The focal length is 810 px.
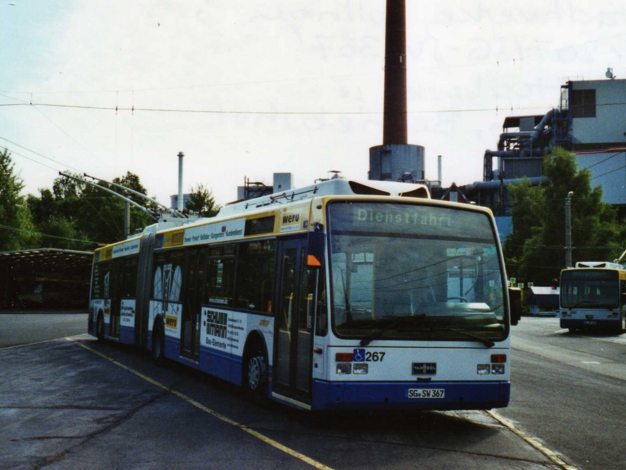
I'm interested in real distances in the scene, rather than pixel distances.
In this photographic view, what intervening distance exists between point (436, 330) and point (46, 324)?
29287 millimetres

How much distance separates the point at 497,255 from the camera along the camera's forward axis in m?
9.59

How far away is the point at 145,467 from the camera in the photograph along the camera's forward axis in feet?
23.0

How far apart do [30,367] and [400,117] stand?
4202 centimetres

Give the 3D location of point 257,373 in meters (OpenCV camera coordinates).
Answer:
(-0.74, 1.85, 10.81)

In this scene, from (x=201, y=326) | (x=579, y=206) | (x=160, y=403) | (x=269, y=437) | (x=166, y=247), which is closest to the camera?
(x=269, y=437)

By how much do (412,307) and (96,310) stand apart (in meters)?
16.6

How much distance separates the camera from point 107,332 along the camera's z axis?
22.0 m

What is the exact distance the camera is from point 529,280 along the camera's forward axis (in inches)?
2830

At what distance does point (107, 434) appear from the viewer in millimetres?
8563

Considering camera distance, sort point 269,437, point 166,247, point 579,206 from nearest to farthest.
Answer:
point 269,437 < point 166,247 < point 579,206

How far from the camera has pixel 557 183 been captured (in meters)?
71.9

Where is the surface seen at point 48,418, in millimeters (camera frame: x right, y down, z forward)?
(-3176, 2202, 9650)

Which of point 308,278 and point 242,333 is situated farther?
point 242,333

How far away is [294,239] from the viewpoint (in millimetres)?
10108

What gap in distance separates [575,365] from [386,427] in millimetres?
11001

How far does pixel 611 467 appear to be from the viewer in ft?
24.0

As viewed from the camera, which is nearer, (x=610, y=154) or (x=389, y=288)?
(x=389, y=288)

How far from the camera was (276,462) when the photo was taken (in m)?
7.18

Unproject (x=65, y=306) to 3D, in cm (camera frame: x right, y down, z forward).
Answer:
(-1985, 576, 6443)

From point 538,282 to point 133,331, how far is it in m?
57.3

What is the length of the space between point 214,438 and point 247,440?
1.24 ft

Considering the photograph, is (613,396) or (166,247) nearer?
(613,396)
